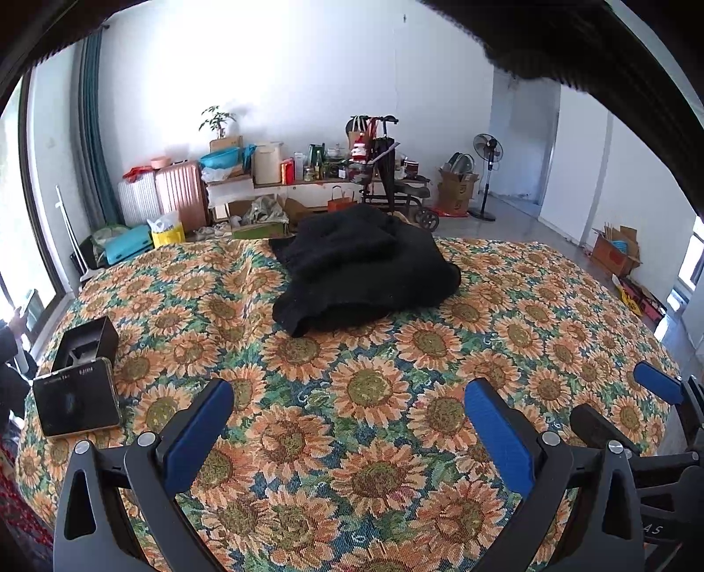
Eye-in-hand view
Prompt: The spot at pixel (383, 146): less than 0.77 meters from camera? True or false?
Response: false

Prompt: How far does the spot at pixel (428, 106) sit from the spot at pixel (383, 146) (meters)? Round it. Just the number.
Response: 1.3

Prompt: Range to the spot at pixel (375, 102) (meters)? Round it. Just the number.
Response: 2.2

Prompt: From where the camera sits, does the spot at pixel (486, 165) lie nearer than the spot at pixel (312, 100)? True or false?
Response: false

